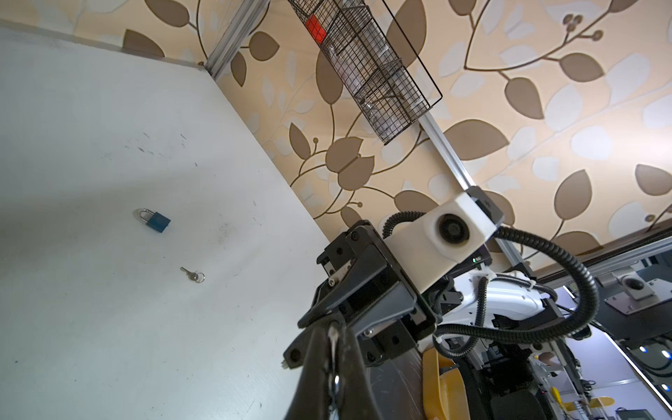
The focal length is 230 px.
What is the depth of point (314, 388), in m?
0.064
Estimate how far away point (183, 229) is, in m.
0.404
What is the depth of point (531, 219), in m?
0.606
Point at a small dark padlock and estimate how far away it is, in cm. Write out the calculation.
Pixel: (157, 221)
Edges: (138, 210), (165, 226)
Size in the image = √((165 - 138)² + (226 - 210)²) = 31 px
True size ≈ 4.6 cm
Depth = focal length · true size / size in the image = 230 · 4.6 / 31 = 34.1 cm
